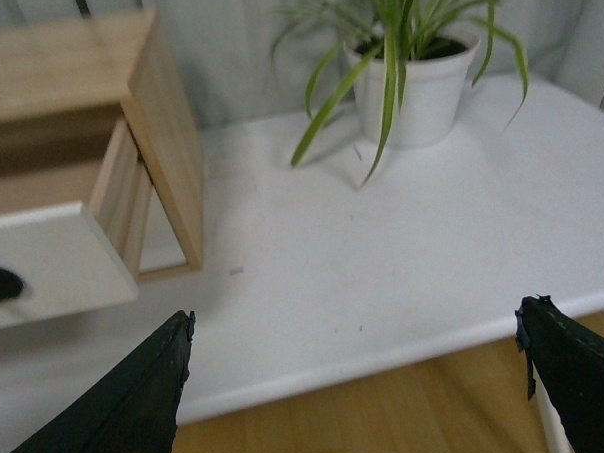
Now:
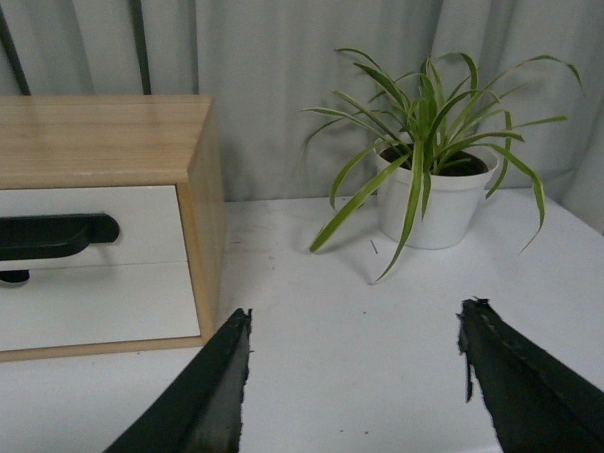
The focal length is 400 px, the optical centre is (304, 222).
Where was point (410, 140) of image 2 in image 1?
[382, 29]
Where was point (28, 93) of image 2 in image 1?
out of view
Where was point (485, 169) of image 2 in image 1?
[466, 49]
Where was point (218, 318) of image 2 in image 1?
[204, 245]
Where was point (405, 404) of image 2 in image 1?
[398, 298]
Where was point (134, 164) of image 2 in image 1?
[70, 87]
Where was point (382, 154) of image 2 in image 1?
[355, 51]
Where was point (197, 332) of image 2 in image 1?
[184, 261]
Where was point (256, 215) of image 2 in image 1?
[233, 138]
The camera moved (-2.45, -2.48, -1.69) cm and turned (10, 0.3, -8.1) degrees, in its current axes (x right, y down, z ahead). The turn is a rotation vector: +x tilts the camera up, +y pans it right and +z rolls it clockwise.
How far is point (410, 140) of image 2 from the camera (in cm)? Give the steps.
In image 1: (382, 29)
Lens distortion: small
Without the rotation = (382, 29) rotated by (-10, -0.3, 8.1) degrees = (395, 121)
Disparity in y = 121 - 140 = -19 px
Pixels from centre = 121 - 222 = -101 px
Depth = (focal length * move down - pixels from centre * move ahead) / disparity = (400 * (-2.48) - (-101) * (-1.69)) / (-19) = (-992 - 170.69) / (-19) = -1162.69 / (-19) = 61.2 cm
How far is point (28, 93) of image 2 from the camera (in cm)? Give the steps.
In image 1: out of view, so can't triangulate
Estimated depth ~ 56.3 cm
